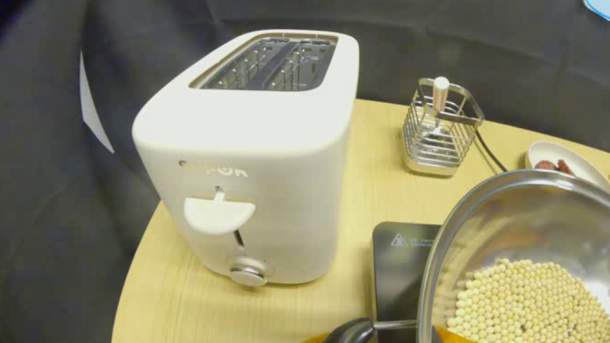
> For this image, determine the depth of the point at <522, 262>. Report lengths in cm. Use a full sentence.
The camera sees the point at <522, 262> at a depth of 17.8 cm.
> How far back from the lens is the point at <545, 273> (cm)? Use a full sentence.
The point at <545, 273> appears at a camera distance of 16.7 cm.
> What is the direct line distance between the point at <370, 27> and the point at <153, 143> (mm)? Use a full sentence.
The distance of the point at <370, 27> from the point at <153, 143> is about 403 mm.
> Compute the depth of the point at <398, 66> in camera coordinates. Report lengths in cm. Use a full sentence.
From the lens, the point at <398, 66> is about 44.6 cm away.
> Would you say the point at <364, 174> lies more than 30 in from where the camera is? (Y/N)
N.
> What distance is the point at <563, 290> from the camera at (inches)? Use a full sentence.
From the viewpoint of this photo, the point at <563, 290> is 6.0 in away.
